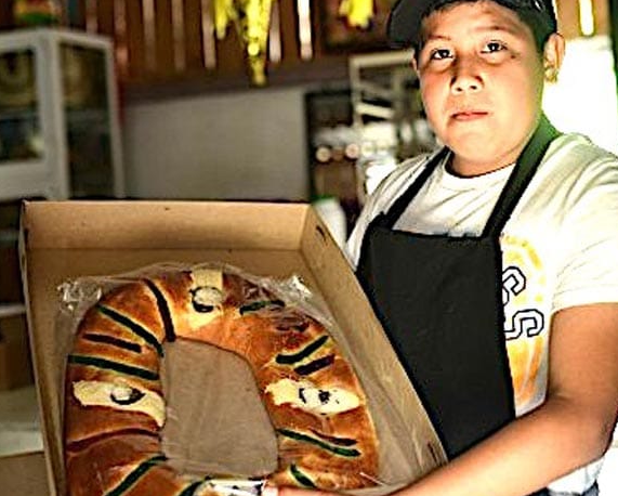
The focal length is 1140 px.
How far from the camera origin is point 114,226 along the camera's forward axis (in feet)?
4.23

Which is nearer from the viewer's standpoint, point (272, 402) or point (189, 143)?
point (272, 402)

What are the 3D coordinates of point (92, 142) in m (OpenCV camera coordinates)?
(-1.02, -0.50, 5.37)

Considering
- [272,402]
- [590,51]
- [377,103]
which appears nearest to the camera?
[272,402]

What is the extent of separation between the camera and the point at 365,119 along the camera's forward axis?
4.81m

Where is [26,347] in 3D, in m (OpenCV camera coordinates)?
(-0.78, 0.27, 3.13)

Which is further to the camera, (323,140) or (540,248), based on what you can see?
(323,140)

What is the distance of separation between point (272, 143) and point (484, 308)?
4.03m

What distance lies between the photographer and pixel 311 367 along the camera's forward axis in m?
1.15

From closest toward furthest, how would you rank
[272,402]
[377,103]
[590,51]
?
[272,402], [590,51], [377,103]

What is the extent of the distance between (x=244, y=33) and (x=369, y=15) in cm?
77

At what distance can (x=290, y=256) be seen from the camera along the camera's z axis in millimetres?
1341

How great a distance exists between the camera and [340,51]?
5018 mm

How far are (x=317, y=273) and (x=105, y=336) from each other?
0.28 metres

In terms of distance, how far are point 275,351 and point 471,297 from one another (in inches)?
9.0

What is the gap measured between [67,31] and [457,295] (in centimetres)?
434

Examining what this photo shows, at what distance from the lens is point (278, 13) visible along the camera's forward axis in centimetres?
520

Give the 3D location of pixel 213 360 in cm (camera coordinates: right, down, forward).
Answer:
(-10, 12, 121)

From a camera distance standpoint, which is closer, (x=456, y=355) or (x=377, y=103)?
(x=456, y=355)

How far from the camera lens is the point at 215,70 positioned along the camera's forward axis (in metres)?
5.33

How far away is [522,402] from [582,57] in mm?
2949

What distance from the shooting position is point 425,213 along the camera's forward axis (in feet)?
4.46

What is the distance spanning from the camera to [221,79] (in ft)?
17.4
